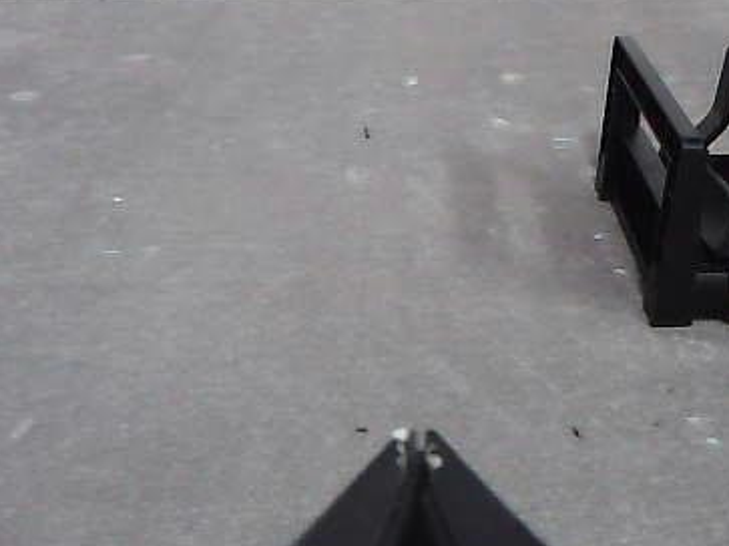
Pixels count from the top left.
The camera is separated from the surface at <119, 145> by 50.4 centimeters.
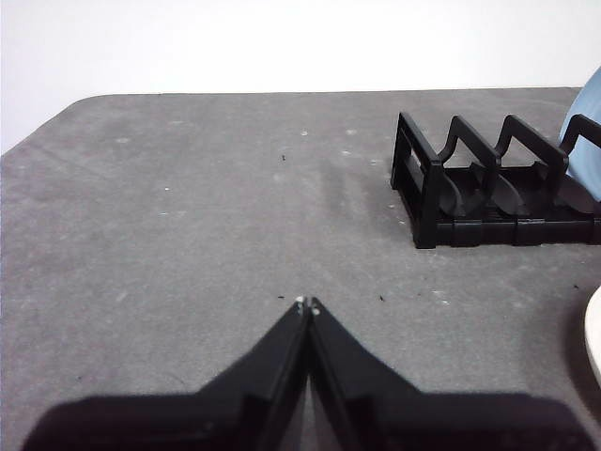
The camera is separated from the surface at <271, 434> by 7.4 centimeters.
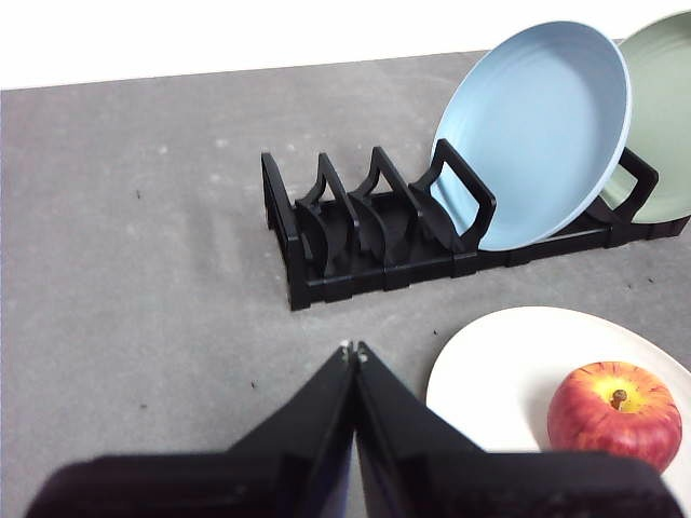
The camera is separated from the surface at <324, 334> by 38.6 centimeters.
